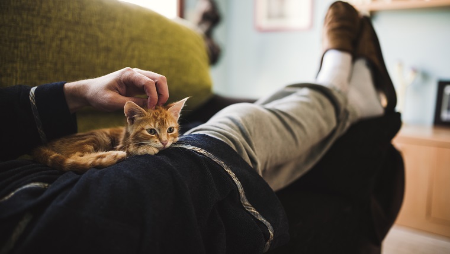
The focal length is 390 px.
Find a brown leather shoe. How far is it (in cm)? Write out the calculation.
Pixel: (376, 62)
Edges: (360, 18), (392, 111)
Size in the image = √((392 − 360)² + (111 − 18)²) = 98 px
Actual size ≈ 25.2 cm
Distance from the camera = focal length × actual size ÷ size in the image = 390 × 25.2 ÷ 98 = 100.3 cm
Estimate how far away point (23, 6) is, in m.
0.686
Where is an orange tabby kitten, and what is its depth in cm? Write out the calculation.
Pixel: (115, 139)
Edges: (37, 160), (177, 120)
Size in the image = √((177 − 37)² + (160 − 120)²) = 146 px
Actual size ≈ 21.7 cm
Distance from the camera = focal length × actual size ÷ size in the image = 390 × 21.7 ÷ 146 = 58.0 cm
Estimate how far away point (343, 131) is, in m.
0.851
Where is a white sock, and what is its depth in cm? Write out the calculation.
Pixel: (363, 92)
Edges: (357, 59), (369, 117)
Size in the image = √((369 − 357)² + (117 − 59)²) = 59 px
Actual size ≈ 14.2 cm
Distance from the camera = focal length × actual size ÷ size in the image = 390 × 14.2 ÷ 59 = 93.9 cm
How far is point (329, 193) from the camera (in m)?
0.819
